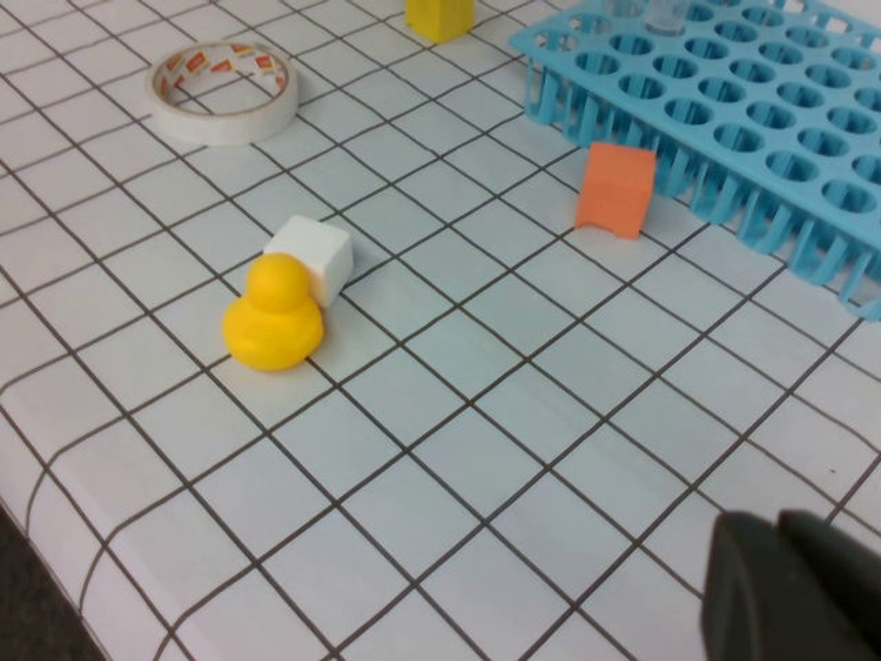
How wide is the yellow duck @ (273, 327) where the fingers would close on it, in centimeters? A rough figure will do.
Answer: 4 centimeters
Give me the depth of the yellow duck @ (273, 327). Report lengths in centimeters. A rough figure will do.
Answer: 38 centimeters
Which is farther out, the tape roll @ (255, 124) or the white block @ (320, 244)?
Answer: The tape roll
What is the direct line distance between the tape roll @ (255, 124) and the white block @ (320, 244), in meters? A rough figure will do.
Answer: 0.15 meters
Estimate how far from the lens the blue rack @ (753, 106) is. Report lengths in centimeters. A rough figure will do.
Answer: 48 centimeters
